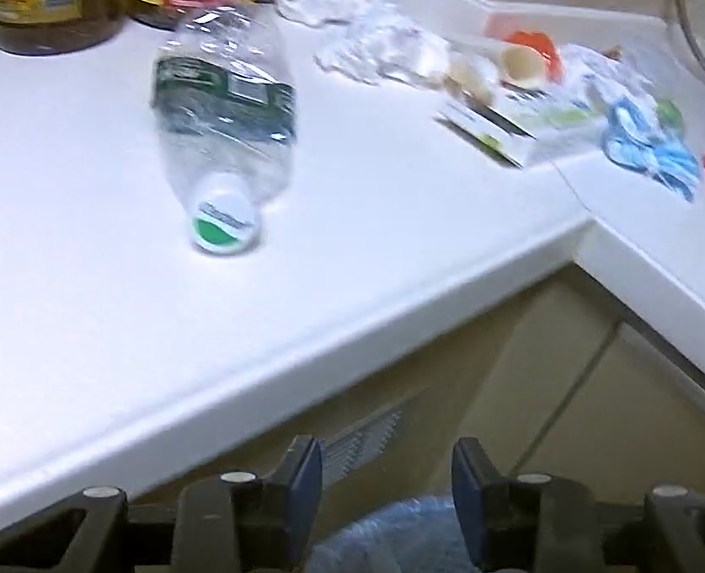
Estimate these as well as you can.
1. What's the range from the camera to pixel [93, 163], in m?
0.322m
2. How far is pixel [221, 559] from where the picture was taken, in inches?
3.0in
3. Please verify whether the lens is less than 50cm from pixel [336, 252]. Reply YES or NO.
YES
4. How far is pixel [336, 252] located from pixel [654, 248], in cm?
22.0cm
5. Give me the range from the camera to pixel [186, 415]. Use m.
0.222m
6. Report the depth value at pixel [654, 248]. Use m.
0.380m
